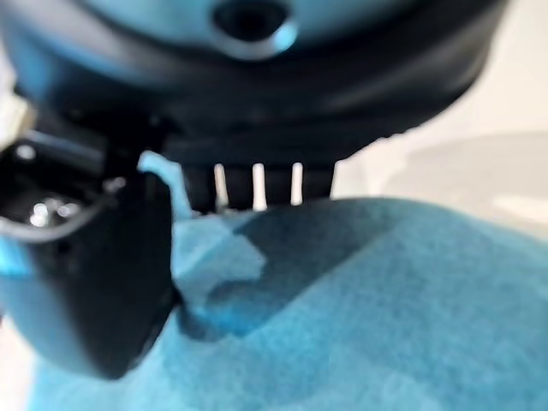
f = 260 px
What is the true 3D distance from point column 288, row 284 to point column 331, row 331? A rough figure will do.
=> 0.02 m
How far does point column 331, row 331 lie from the point of view of this shot? A rough figure will do.
=> 0.09 m
Point column 248, row 175 is how far from point column 201, row 328? A rough figure will do.
=> 0.06 m
Point column 393, row 359 is how far from point column 98, row 325? A rough figure will do.
=> 0.09 m
What distance separates point column 98, row 325 from the camera? A rough figure will do.
=> 0.07 m
Can you tell how far point column 408, row 229 is from the camera? A rough figure will do.
=> 0.10 m
